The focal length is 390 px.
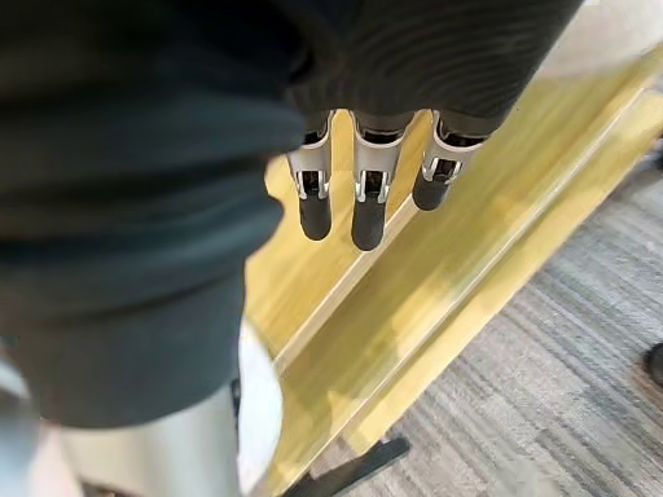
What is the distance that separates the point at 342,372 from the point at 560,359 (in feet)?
1.096

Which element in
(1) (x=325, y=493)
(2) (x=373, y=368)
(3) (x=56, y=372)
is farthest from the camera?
(1) (x=325, y=493)

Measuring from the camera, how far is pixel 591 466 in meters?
0.460

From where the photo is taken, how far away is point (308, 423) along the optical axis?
0.339 metres

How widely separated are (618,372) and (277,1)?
579mm

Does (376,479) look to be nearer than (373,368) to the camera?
No

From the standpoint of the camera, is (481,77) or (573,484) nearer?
(481,77)

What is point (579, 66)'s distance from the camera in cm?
13.2

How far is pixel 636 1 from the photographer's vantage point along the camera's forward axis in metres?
0.105

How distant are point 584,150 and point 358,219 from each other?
0.202 meters

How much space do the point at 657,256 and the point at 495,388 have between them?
0.851ft

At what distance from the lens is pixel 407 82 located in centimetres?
6.5

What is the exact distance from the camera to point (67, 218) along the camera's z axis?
0.153ft

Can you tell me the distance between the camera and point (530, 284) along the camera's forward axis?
52.7 cm

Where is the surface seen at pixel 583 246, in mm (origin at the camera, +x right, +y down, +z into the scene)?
(332, -3, 506)

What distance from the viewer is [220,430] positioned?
68mm

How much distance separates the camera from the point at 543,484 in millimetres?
481

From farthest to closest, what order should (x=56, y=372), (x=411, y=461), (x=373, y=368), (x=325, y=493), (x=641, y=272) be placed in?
(x=411, y=461)
(x=641, y=272)
(x=325, y=493)
(x=373, y=368)
(x=56, y=372)

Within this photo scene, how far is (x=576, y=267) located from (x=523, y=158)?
30.4cm

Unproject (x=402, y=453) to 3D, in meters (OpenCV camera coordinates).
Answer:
(0.098, 0.283, 0.536)

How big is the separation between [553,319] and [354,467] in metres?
0.317

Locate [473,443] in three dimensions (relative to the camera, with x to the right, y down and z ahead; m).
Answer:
(0.195, 0.267, 0.530)
